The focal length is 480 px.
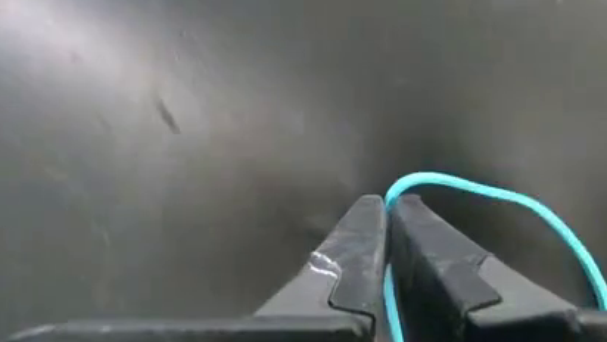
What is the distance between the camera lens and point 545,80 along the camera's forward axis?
4.32 inches

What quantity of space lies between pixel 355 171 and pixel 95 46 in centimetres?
8.1

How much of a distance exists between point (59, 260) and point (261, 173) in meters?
0.064

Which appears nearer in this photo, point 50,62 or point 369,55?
point 369,55

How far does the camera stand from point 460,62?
11.4 cm

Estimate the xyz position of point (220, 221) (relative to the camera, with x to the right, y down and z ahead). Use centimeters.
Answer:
(-2.2, 1.3, 13.1)

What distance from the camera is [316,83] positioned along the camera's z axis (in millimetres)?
123

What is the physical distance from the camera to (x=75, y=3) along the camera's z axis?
0.455 ft

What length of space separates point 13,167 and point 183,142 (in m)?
0.053

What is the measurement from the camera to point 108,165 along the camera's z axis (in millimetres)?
138

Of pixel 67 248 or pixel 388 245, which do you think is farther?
pixel 67 248

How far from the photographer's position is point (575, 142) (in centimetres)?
10.9

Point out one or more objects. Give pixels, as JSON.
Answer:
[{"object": "teal rubber band", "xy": [526, 221]}]

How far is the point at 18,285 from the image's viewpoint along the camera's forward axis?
0.146m

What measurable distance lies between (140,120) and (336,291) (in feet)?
0.299

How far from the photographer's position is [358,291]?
0.064 m

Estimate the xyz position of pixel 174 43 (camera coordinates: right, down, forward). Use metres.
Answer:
(-0.035, -0.035, 0.132)

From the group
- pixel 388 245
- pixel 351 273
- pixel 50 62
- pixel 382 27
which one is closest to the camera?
pixel 351 273
